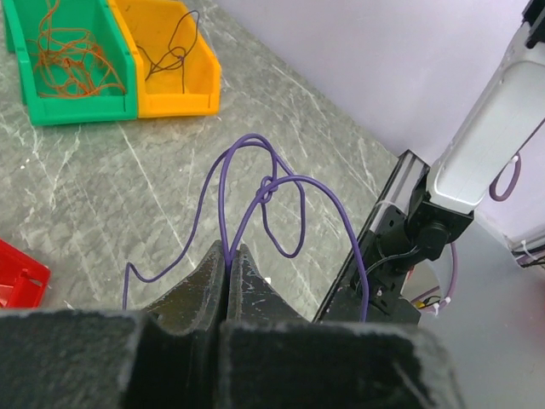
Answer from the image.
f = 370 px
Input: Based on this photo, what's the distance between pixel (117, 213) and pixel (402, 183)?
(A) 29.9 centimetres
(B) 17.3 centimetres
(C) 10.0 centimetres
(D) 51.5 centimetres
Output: (D)
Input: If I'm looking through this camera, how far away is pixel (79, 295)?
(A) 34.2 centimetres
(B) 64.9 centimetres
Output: (A)
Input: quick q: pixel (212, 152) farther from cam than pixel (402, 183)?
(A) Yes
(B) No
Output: (B)
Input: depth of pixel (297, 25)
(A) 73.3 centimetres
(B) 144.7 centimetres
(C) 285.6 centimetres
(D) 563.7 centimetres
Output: (A)
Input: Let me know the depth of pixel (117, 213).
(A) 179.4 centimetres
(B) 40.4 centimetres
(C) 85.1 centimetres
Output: (B)
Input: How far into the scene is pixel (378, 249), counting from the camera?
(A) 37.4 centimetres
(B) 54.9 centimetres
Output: (B)
